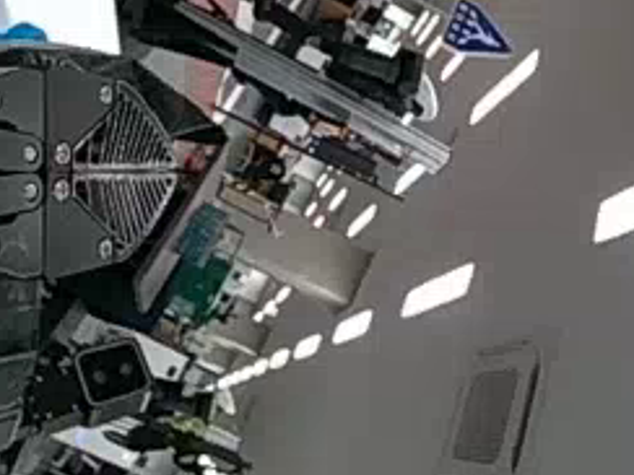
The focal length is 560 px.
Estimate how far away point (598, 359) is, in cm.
254.0
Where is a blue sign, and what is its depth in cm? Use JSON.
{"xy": [474, 37], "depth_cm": 372.2}
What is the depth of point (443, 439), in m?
3.472
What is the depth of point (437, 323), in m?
4.474
